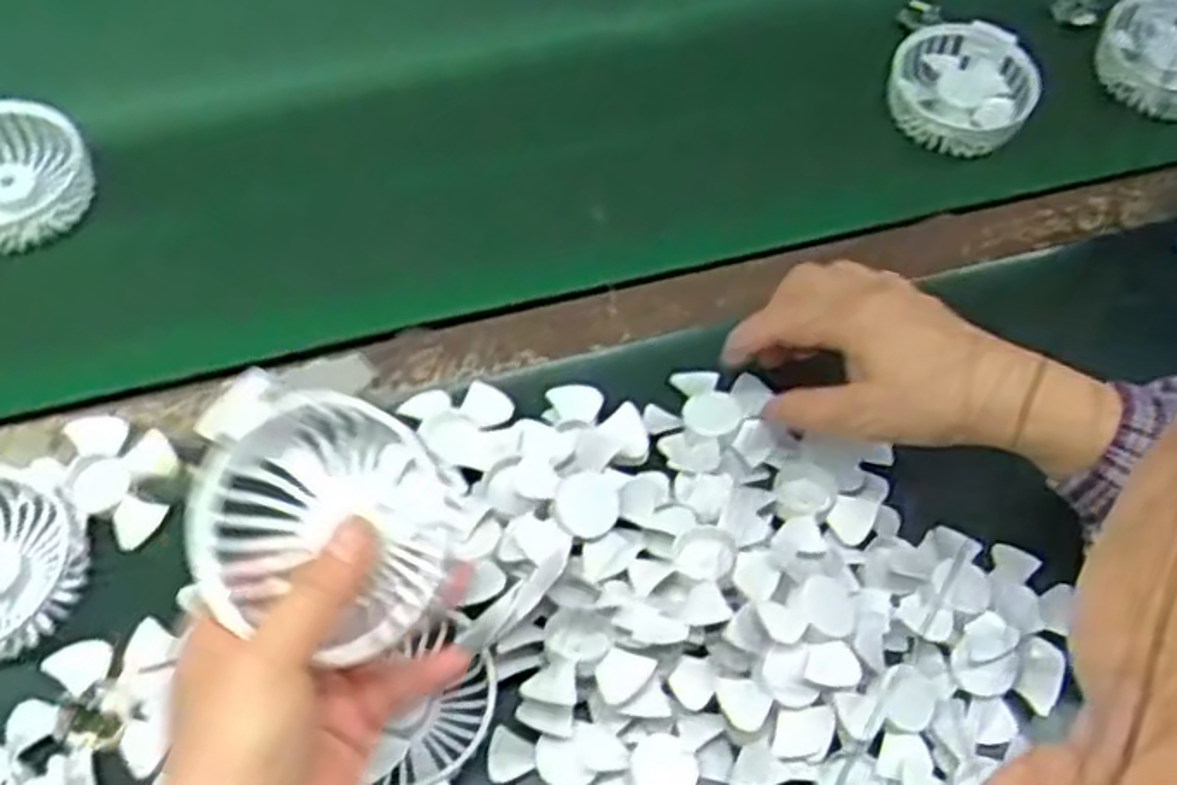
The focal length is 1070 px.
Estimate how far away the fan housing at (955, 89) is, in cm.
67.6
